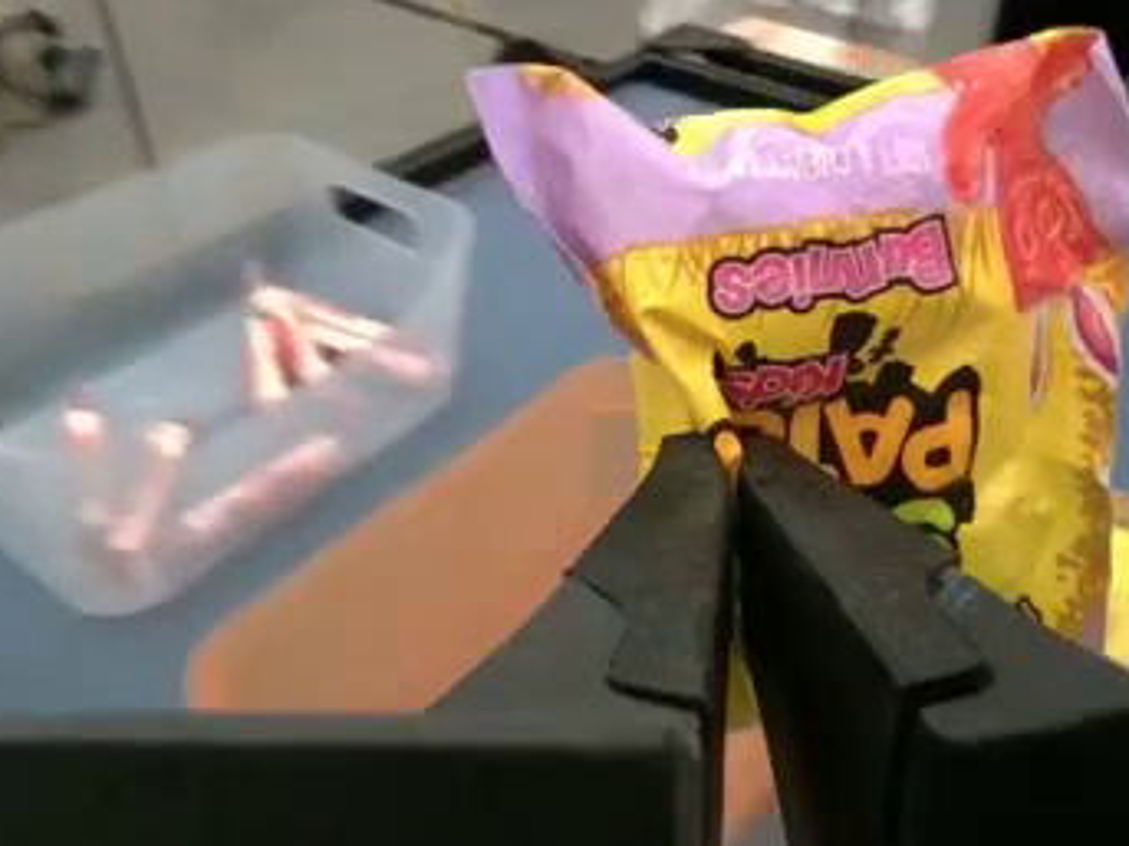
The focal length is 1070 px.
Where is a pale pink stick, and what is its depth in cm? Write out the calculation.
Location: (284, 478)
Endpoints: (188, 532), (339, 445)
Size in pixels = √((339 - 188)² + (532 - 445)²) = 174 px
True size ≈ 6.4 cm
Distance from the camera = focal length × true size / size in pixels = 1070 × 6.4 / 174 = 39.4 cm
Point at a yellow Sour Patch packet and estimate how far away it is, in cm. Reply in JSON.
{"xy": [854, 261], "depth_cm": 10.6}
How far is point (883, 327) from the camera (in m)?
0.107
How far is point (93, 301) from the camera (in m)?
0.455
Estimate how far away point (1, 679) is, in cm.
33.7
